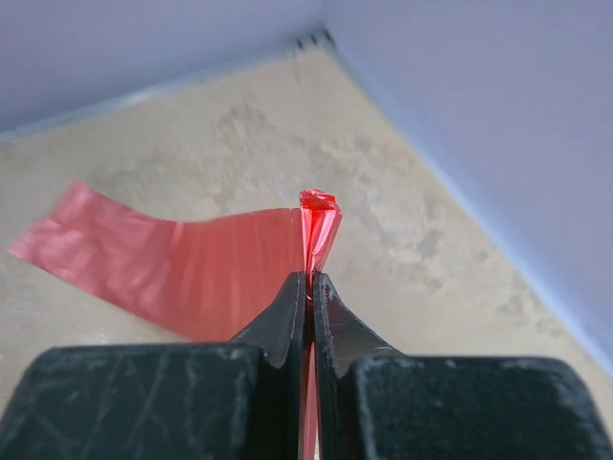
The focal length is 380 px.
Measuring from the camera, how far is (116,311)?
410mm

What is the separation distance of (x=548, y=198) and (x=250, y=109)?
420mm

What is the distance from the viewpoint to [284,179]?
51.3cm

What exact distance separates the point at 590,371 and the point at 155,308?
0.50m

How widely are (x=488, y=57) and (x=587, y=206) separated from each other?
0.20 metres

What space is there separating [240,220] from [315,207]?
0.34m

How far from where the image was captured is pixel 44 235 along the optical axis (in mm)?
444

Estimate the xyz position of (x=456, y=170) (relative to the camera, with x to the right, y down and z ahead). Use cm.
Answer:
(20.4, -9.4, 54.0)

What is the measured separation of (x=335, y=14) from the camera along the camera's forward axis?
643 millimetres

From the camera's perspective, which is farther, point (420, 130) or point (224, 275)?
point (420, 130)

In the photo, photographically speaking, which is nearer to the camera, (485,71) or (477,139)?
(485,71)

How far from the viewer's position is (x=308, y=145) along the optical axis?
0.55m

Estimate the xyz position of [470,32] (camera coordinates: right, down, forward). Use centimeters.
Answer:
(18.4, -24.0, 43.9)

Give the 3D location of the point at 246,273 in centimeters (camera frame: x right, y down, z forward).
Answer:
(-7.9, 4.4, 44.2)

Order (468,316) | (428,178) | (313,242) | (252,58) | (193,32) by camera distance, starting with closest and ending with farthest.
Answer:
(313,242), (468,316), (428,178), (193,32), (252,58)

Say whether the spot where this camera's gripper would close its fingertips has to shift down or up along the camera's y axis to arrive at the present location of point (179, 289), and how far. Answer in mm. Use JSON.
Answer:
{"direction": "down", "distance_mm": 43}

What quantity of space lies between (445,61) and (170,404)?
0.55m

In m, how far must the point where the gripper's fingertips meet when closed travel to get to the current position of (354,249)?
0.33

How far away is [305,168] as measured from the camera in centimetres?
52.5

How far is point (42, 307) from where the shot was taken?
40.5 centimetres

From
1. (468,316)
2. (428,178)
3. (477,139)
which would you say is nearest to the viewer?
(468,316)

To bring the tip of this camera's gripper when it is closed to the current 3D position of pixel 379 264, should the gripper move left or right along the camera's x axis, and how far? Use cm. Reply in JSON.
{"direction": "right", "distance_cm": 8.2}

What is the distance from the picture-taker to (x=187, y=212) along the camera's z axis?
47.6 cm

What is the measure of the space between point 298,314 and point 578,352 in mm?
473

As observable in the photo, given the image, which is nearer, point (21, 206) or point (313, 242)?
point (313, 242)

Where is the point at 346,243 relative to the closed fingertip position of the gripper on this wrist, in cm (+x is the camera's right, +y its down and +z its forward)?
(4.2, -0.8, 32.5)

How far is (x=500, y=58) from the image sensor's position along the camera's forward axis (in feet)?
1.38
